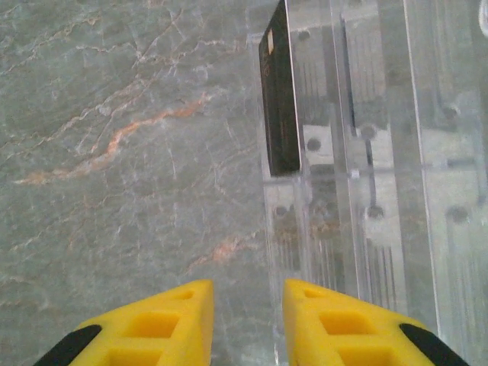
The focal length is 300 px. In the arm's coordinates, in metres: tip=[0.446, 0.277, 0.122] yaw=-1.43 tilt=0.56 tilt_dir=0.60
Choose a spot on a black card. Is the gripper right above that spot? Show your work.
Black card: pixel (277, 76)
Spot straight below the gripper: (290, 242)
Gap right in the picture ≈ -0.001 m
Gap up in the picture ≈ 0.093 m
Picture right, in the arm's axes = (cos(yaw), sin(yaw)) = (cos(-1.43), sin(-1.43)) = (0.140, -0.990)
Picture up, in the arm's axes = (-sin(yaw), cos(yaw)) = (0.990, 0.140)
Move = gap right × picture right + gap up × picture up = -0.001 × (0.140, -0.990) + 0.093 × (0.990, 0.140) = (0.092, 0.014) m
New position = tip + move = (0.446, 0.277) + (0.092, 0.014) = (0.538, 0.291) m
Length of the move = √(0.092² + 0.014²) = 0.093 m
Lined up (within 0.02 m)? 0.093 ≥ 0.02, so no
